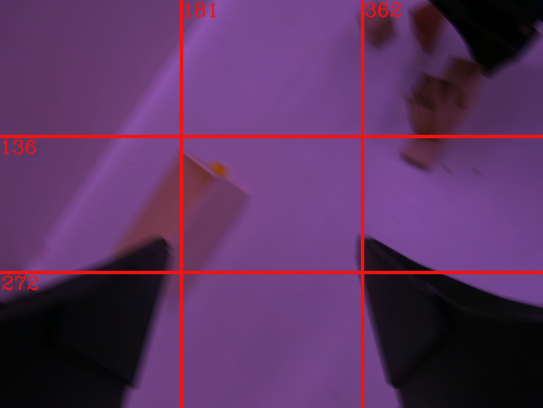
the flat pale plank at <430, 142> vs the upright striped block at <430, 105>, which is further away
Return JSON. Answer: {"result": "flat pale plank"}
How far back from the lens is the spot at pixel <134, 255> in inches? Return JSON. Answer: {"result_in": 4.7}
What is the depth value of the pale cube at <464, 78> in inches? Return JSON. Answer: {"result_in": 12.2}
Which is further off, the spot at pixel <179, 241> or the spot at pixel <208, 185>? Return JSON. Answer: {"result": "spot at pixel <208, 185>"}
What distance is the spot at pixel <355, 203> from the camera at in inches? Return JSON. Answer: {"result_in": 14.7}
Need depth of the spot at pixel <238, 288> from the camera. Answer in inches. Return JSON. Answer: {"result_in": 16.2}
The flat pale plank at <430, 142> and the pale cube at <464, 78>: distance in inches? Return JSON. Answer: {"result_in": 2.5}
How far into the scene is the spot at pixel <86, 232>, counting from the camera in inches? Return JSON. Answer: {"result_in": 22.4}
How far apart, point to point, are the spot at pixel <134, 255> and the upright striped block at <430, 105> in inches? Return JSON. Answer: {"result_in": 10.8}
